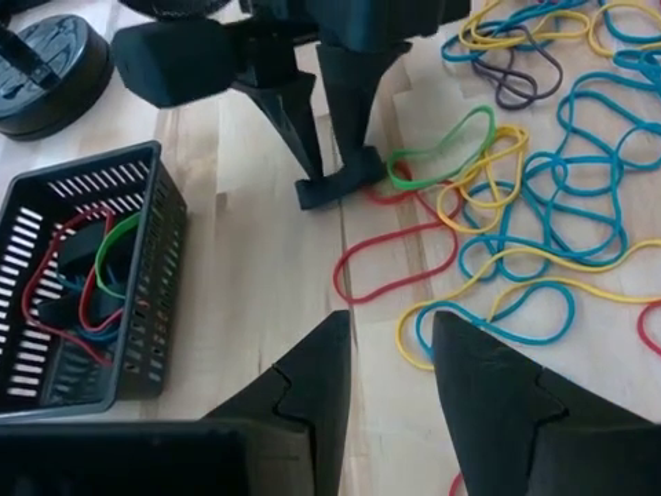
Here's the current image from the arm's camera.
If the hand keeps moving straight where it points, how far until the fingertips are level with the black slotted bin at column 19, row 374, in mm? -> Estimated 123 mm.
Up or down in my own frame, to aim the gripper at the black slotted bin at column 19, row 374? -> It's down in the gripper's frame.
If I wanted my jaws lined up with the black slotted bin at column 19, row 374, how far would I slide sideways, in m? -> Should be 0.207 m left.
